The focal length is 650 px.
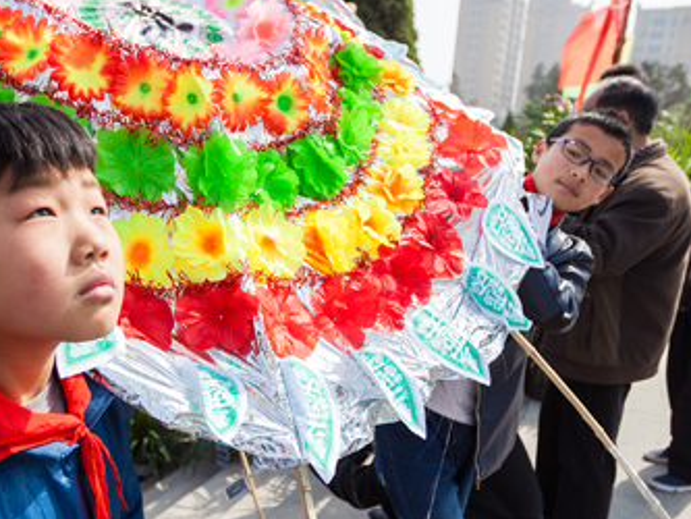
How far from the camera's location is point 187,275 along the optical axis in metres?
1.03

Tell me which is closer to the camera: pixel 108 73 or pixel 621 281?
pixel 108 73

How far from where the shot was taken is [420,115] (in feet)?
4.95

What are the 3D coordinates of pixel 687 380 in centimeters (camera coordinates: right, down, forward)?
(173, 62, 348)

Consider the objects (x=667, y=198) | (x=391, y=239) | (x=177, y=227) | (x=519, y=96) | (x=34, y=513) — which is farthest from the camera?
(x=519, y=96)

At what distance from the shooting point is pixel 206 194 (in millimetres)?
1081

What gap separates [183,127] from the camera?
109cm

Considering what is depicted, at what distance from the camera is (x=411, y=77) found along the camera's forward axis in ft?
5.31

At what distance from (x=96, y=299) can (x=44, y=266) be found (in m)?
0.07

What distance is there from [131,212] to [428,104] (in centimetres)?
81

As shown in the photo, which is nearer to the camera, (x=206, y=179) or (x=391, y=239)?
(x=206, y=179)

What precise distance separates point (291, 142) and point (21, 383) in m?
0.64

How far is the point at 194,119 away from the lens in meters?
1.10

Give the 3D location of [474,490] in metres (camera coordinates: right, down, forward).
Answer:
(0.43, 0.78, 2.23)

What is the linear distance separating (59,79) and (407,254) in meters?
0.69

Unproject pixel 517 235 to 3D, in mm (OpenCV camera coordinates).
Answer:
(356, -49, 1410)

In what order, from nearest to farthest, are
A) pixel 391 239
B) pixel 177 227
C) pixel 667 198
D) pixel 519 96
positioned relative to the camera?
pixel 177 227, pixel 391 239, pixel 667 198, pixel 519 96

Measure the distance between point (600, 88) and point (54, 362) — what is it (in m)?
2.43

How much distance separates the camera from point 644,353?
2.59m

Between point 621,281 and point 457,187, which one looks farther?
point 621,281

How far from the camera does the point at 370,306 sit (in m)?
1.17

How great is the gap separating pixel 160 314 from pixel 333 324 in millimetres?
289

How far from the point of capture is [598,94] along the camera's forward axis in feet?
8.83
